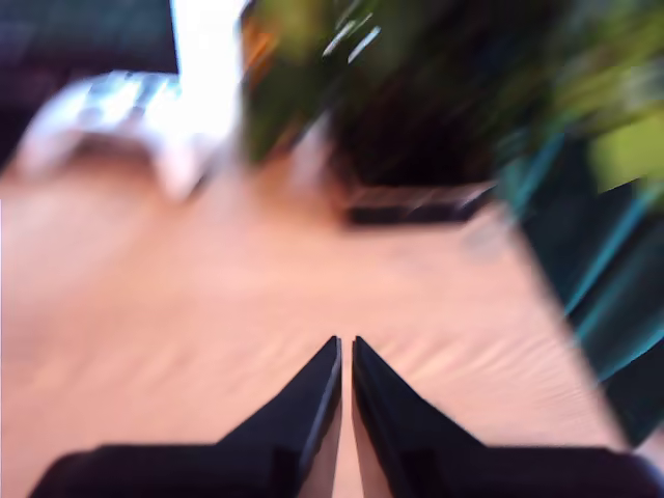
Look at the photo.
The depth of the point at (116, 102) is 41.2 centimetres.
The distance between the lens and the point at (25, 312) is 32.7 centimetres.
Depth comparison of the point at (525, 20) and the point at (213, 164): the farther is the point at (213, 164).
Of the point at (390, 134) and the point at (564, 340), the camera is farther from the point at (390, 134).
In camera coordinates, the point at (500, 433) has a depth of 29.5 centimetres.
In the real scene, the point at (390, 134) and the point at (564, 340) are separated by 21.6 centimetres, point to point.
